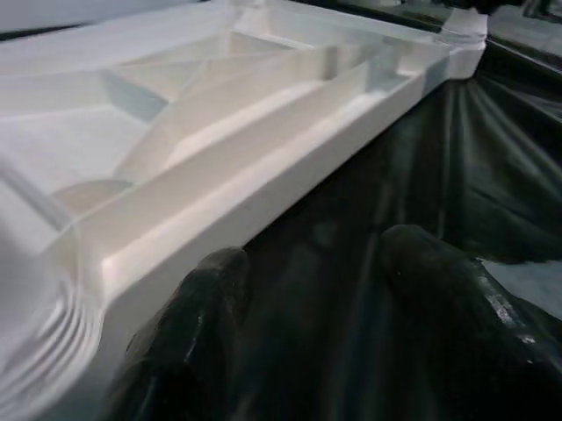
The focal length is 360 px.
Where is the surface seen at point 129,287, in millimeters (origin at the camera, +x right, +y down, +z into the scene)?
(-56, 28, 129)

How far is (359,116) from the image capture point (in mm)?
277

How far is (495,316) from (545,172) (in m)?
0.330

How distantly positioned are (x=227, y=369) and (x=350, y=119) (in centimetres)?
23.1

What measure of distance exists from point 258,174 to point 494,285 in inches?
6.18

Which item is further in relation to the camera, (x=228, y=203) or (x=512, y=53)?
(x=512, y=53)

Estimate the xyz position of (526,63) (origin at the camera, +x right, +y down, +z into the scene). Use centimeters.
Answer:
(32.1, -19.4, 47.0)

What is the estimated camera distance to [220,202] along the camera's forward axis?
0.623 ft

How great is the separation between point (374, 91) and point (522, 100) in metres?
0.217

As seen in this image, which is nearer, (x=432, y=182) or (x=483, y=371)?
(x=483, y=371)

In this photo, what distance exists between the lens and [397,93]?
1.035 feet

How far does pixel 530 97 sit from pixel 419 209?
11.16 inches

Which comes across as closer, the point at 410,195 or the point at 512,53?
the point at 410,195

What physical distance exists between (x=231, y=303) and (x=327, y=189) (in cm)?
18.9

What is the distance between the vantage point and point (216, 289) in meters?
0.073

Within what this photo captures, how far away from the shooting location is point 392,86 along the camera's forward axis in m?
0.359

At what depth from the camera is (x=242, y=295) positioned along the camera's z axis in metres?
0.087

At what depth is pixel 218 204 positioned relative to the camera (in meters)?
0.187

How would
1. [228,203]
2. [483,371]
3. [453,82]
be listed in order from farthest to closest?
[453,82], [228,203], [483,371]

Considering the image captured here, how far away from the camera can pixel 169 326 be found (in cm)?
6.4

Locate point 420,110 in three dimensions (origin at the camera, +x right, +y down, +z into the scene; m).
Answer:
(0.147, -0.106, 0.384)

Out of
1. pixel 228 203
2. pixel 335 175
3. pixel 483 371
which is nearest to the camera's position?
pixel 483 371

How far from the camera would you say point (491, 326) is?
0.060 m
